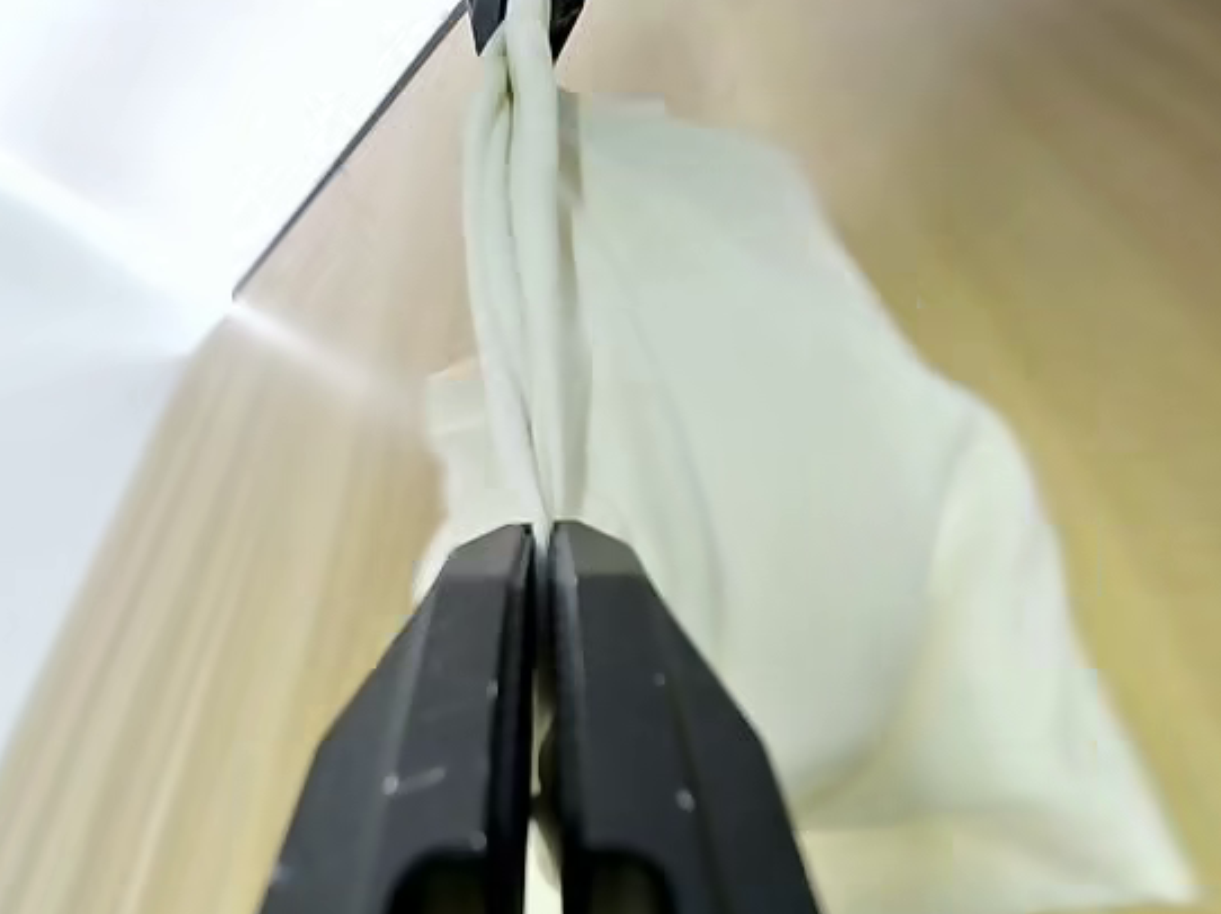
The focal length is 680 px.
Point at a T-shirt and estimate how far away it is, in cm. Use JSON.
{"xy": [767, 530], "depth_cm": 15.5}
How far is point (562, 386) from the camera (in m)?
0.114
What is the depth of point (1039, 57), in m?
0.191
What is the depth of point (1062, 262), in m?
0.160
